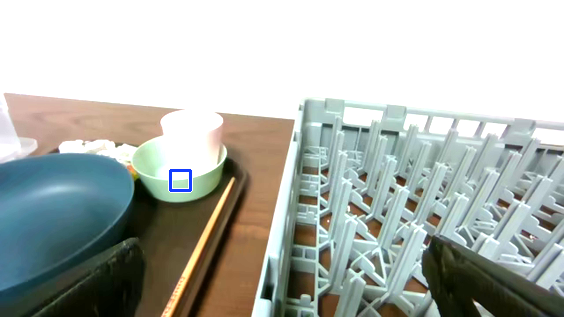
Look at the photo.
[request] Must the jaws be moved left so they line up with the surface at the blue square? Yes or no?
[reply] yes
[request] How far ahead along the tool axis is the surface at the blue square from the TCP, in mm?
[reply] 216
